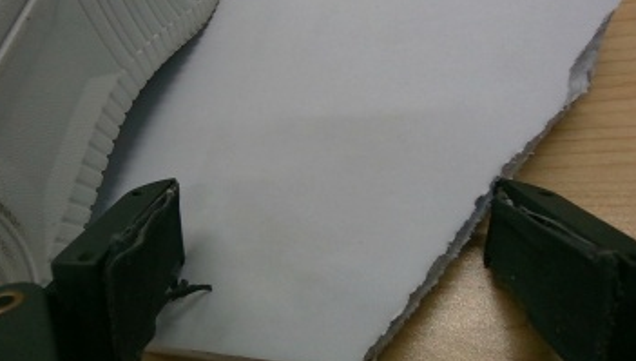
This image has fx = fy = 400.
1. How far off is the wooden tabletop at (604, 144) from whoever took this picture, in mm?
roughly 118 millimetres
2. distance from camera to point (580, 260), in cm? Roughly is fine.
roughly 6 centimetres
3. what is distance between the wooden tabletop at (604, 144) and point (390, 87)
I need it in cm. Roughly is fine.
roughly 6 centimetres
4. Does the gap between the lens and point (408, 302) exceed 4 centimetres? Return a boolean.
true
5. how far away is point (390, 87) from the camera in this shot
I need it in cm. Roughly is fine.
roughly 12 centimetres
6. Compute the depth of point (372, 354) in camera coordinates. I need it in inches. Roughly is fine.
roughly 4 inches
